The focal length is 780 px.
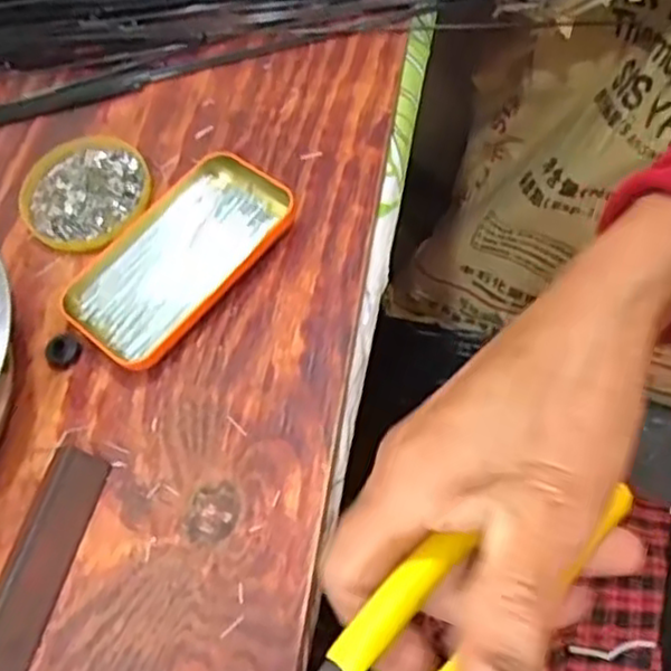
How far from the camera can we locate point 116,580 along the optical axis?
40.7cm

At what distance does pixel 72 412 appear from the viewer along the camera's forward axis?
1.485 feet

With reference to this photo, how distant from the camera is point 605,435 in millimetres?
226

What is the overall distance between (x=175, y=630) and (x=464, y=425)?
0.753 ft

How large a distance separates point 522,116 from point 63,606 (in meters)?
0.872

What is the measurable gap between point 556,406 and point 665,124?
0.713 meters

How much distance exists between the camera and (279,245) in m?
0.489

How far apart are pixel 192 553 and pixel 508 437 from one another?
0.232 m

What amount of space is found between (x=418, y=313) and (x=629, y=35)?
521mm

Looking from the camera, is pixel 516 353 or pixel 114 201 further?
pixel 114 201

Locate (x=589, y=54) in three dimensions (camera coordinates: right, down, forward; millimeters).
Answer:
(304, -336, 932)

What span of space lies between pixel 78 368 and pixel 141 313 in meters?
0.048

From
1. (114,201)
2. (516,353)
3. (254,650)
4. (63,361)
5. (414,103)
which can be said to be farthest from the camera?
(414,103)

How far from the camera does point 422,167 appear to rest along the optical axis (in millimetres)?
1272

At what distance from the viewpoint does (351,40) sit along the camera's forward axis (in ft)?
1.807

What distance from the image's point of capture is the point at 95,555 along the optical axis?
1.356ft

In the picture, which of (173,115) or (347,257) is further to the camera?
(173,115)

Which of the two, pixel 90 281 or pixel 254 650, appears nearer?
pixel 254 650

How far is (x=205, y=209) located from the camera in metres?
0.495

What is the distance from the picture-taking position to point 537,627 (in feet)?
0.685

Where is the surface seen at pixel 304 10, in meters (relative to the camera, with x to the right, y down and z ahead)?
(-0.023, -0.239, 0.575)

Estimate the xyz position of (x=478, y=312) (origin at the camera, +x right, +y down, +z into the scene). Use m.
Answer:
(0.216, -0.035, 1.188)

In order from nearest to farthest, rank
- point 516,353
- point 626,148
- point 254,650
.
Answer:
point 516,353 < point 254,650 < point 626,148
